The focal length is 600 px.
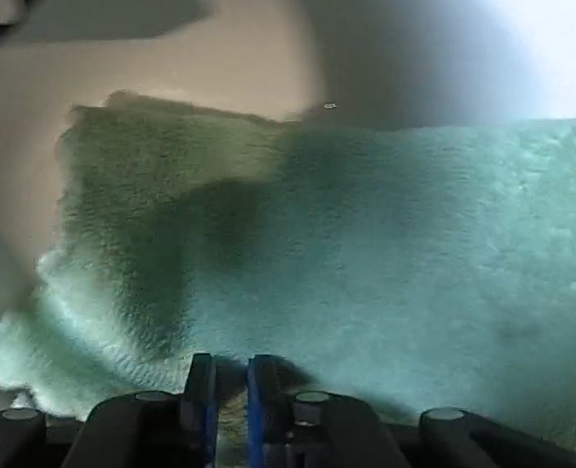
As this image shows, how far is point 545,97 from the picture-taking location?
20.6 centimetres

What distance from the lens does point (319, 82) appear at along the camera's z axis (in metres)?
0.19

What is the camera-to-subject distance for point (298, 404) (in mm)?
105

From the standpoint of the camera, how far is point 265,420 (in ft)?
0.34

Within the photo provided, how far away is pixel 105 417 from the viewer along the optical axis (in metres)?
0.09

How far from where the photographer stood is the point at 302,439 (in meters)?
0.10

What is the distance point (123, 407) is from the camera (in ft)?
0.30

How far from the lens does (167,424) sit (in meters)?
0.10

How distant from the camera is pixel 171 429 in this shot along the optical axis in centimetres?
9.8
